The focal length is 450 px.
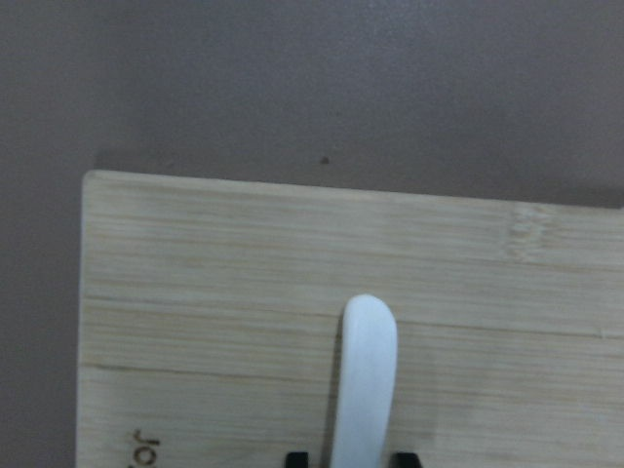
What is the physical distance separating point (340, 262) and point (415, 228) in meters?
0.03

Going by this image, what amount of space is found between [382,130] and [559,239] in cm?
6.8

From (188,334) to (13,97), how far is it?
102 mm

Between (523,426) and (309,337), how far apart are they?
7.9 centimetres

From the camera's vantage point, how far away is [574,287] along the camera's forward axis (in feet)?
0.48

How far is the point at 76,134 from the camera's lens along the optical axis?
6.16 inches

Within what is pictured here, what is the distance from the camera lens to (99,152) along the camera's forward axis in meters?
0.16

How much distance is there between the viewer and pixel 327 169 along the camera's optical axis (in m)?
0.16

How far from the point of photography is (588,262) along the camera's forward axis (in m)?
0.15

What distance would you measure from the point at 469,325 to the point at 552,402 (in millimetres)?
39

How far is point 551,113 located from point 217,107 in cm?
11.6

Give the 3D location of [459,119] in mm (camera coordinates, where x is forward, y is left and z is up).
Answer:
(157, -51, 39)

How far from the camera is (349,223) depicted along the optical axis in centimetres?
14.5

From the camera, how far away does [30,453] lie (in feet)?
0.54

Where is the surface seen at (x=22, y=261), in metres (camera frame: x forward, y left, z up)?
(0.160, 0.103, -0.010)

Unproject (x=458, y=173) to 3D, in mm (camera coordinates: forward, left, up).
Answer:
(159, -51, 21)

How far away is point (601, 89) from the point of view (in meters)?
0.16

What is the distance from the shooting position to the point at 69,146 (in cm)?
15.7
